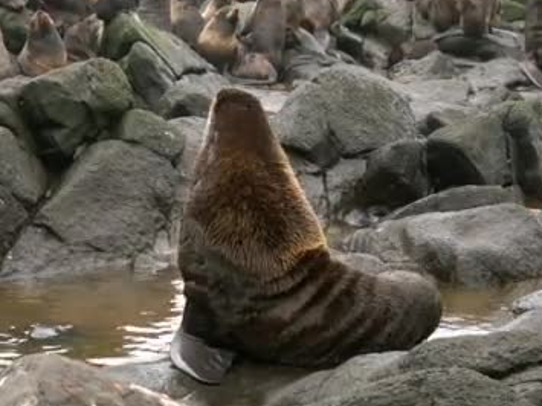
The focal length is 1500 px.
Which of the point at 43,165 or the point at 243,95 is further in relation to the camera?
the point at 43,165

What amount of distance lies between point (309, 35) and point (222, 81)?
4.03 meters

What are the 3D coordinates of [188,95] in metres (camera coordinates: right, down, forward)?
(-0.84, -1.09, 15.20)

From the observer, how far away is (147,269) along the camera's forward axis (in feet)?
36.7

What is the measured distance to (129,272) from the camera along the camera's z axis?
11.1 meters

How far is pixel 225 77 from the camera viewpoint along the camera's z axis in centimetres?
1919

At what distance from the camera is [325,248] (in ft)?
25.9

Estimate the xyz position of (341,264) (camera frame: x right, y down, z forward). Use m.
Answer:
(0.37, 0.33, 7.93)

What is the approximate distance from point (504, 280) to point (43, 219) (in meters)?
3.46

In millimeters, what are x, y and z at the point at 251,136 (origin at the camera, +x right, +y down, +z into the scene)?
(-103, -345, 7773)

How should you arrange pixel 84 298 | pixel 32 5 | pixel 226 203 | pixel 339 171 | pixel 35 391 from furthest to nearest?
pixel 32 5, pixel 339 171, pixel 84 298, pixel 226 203, pixel 35 391

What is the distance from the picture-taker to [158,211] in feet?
39.1

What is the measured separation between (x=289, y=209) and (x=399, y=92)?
29.2 feet

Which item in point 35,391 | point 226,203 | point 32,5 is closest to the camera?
point 35,391

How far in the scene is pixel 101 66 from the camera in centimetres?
1222

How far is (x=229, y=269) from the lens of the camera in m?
7.67

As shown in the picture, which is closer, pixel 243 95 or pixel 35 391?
pixel 35 391

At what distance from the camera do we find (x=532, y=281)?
1082 cm

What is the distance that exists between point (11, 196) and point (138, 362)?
3.52 metres

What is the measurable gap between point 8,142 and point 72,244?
951mm

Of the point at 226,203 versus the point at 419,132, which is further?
the point at 419,132

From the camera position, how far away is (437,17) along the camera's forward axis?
23.2 metres

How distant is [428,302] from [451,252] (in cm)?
280
